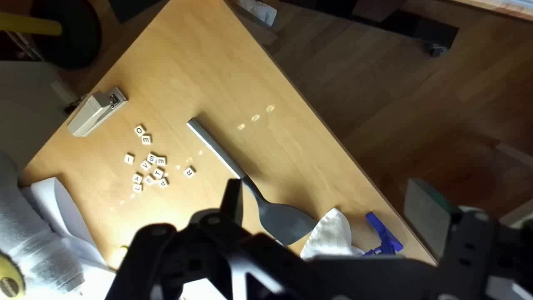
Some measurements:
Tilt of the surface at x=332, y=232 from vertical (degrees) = 44
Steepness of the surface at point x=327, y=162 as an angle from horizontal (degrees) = 0
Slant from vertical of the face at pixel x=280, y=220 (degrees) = 65
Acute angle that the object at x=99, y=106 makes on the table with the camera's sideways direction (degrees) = 38
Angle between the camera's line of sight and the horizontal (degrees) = 71
